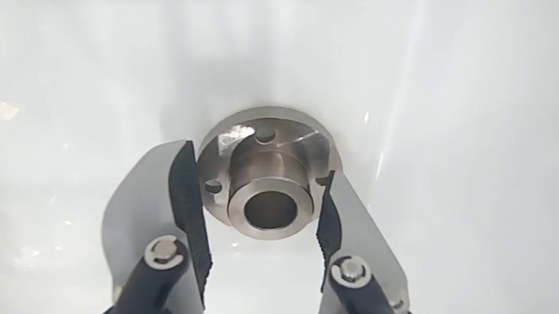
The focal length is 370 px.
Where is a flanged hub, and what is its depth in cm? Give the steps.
Location: (266, 180)
Opposite edges: (234, 228), (295, 110)
Apparent span = sqrt((295 - 234)**2 + (228 - 110)**2) = 133 px
Real span ~ 4.7 cm
Depth = focal length * real span / apparent span = 370 * 4.7 / 133 = 13.1 cm
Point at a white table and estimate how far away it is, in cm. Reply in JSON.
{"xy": [9, 1], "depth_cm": 10.3}
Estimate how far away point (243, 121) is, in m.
0.124
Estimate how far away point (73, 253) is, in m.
0.171
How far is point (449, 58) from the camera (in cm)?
11.9
